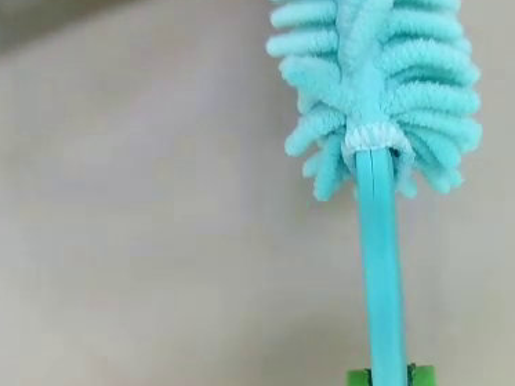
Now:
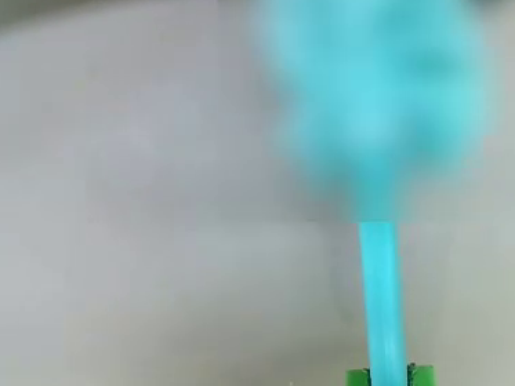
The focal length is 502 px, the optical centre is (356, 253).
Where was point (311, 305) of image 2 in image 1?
[342, 187]
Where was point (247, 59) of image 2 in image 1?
[262, 20]
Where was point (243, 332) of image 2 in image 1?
[294, 218]
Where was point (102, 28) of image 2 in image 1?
[143, 15]
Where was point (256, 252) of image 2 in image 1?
[294, 155]
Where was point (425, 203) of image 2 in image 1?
hidden
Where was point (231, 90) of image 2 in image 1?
[254, 43]
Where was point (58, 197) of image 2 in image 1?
[128, 147]
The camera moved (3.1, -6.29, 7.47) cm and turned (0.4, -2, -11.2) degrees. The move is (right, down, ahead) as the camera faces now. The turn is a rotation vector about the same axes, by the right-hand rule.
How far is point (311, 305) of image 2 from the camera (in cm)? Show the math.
In image 1: (342, 187)
Lens distortion: small
Corrected for the turn = (342, 187) rotated by (-0.4, 2, 11.2) degrees = (372, 191)
Shift in y = 191 - 305 = -114 px
Pixels from centre = 191 - 253 = -62 px
Depth = (focal length * move down - pixels from centre * move ahead) / shift = (502 * (-6.29) - (-62) * 7.47) / (-114) = (-3157.58 - (-463.14)) / (-114) = -2694.44 / (-114) = 23.6 cm
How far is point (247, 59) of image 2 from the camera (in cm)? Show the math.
In image 1: (262, 20)
Lens distortion: too large to triangulate
Depth ≈ 22.0 cm
